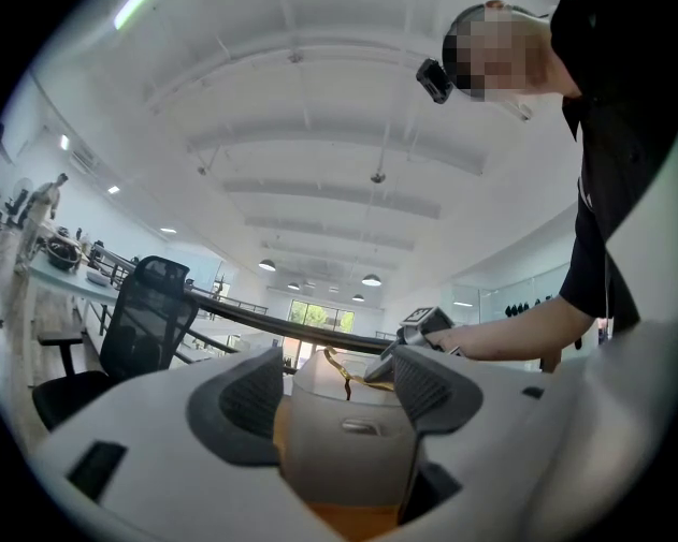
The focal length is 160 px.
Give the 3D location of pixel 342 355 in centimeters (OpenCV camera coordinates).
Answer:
(1.2, 29.0, 51.7)

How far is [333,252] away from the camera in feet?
19.049

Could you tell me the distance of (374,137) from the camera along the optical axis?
6.490 ft

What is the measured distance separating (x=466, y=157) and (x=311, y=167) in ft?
9.036

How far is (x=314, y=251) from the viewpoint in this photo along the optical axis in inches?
229.90

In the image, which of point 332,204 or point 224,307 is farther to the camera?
point 332,204

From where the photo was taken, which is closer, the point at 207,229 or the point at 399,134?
the point at 399,134

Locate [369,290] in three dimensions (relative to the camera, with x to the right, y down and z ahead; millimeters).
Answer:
(1305, 842, 6944)

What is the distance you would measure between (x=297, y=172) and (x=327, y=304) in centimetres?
519.2

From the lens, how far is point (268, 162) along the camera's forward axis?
278.4cm

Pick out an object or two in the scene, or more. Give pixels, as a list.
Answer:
- container (348,453)

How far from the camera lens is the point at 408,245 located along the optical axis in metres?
4.638

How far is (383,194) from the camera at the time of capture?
3.177 metres

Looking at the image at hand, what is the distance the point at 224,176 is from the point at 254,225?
1813 millimetres

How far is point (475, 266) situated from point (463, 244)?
50.2 centimetres

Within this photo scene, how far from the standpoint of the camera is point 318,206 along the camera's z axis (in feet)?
12.745

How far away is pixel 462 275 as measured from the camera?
2.533 meters

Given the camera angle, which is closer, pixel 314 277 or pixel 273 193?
pixel 273 193
